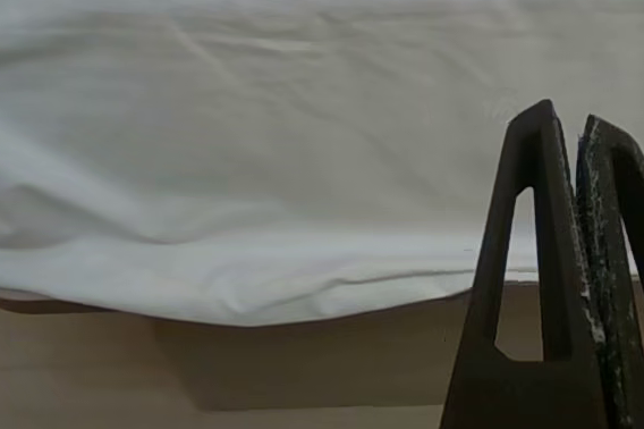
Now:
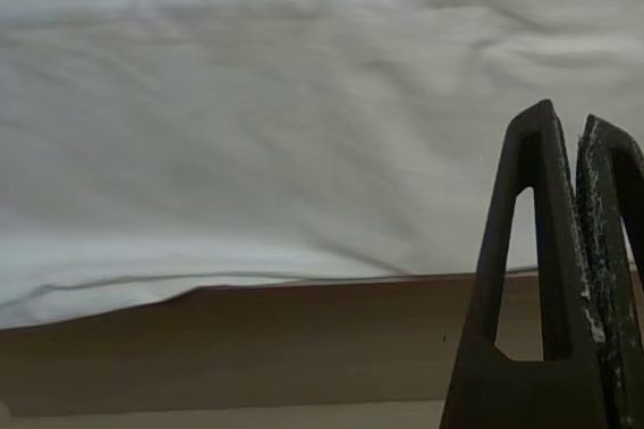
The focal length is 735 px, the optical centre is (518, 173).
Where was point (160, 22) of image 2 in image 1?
[510, 14]
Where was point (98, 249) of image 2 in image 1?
[378, 243]
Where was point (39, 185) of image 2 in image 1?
[333, 178]
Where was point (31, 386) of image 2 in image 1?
[228, 382]
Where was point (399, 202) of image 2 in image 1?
out of view
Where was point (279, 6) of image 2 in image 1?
out of view
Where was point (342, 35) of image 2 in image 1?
out of view
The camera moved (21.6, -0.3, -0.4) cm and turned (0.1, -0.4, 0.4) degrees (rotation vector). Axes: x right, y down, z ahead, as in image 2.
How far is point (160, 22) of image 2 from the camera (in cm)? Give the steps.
Match in image 1: (510, 14)
Lens distortion: small
Corrected for the turn = (510, 14) rotated by (-0.1, 0.4, -0.4) degrees = (514, 15)
Shift in x = 514 - 160 = 354 px
Pixels from centre = 514 - 518 = -4 px
Depth = (focal length * move right - pixels from centre * move ahead) / shift = (735 * 21.6 - (-4) * (-0.4)) / 354 = (15876 - 1.6) / 354 = 15874.4 / 354 = 44.8 cm
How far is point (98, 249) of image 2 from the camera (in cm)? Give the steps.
Match in image 1: (378, 243)
Lens distortion: small
Corrected for the turn = (378, 243) rotated by (-0.1, 0.4, -0.4) degrees = (384, 245)
Shift in x = 384 - 98 = 286 px
Pixels from centre = 384 - 518 = -134 px
Depth = (focal length * move right - pixels from centre * move ahead) / shift = (735 * 21.6 - (-134) * (-0.4)) / 286 = (15876 - 53.6) / 286 = 15822.4 / 286 = 55.3 cm
